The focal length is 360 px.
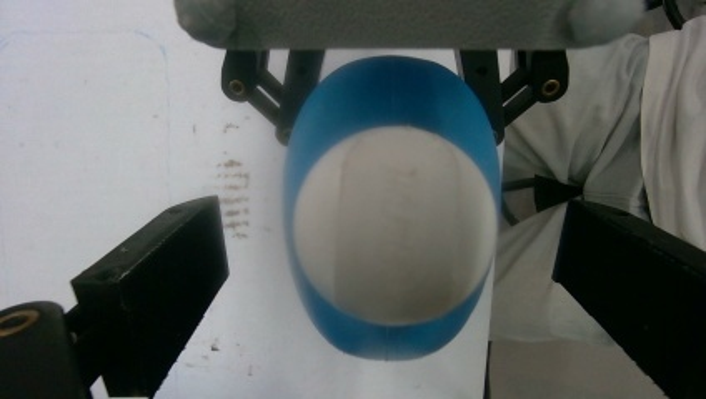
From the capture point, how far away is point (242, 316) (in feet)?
1.130

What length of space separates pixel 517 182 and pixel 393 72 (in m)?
0.826

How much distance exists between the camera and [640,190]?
388 millimetres

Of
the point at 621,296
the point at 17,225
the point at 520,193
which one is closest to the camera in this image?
the point at 621,296

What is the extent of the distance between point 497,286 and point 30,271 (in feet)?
1.697

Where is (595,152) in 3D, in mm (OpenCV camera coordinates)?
(284, -56, 422)

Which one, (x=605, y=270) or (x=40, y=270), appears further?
(x=40, y=270)

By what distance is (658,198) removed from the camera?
1.210 feet

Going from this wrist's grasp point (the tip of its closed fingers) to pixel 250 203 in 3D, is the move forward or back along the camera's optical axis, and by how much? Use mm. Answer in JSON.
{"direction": "forward", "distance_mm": 219}

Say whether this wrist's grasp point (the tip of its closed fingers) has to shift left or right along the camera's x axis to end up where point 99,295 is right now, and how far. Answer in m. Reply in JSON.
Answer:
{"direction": "left", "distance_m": 0.059}

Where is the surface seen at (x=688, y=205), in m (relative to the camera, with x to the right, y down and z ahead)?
(0.320, 0.005, 0.343)

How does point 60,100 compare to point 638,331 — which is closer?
point 638,331

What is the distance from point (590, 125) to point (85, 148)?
528 millimetres

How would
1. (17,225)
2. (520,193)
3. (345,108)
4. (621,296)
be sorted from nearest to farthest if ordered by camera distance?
(345,108)
(621,296)
(17,225)
(520,193)

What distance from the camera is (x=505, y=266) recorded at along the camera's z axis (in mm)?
462

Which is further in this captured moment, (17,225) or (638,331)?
(17,225)

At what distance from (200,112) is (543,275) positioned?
0.427 m

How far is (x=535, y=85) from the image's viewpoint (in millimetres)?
95

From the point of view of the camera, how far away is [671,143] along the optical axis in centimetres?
36.4

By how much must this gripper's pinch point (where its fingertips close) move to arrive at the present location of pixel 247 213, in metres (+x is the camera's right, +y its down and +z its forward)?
(-0.108, 0.005, 0.220)

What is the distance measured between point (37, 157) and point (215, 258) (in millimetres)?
361

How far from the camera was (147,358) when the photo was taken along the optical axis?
0.078m

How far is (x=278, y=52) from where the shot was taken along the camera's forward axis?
0.314 meters

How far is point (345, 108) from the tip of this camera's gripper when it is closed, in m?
0.053

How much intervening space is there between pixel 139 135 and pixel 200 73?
0.083 metres

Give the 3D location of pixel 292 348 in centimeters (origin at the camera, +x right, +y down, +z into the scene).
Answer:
(-5.8, 14.2, 34.3)

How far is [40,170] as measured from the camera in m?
0.348
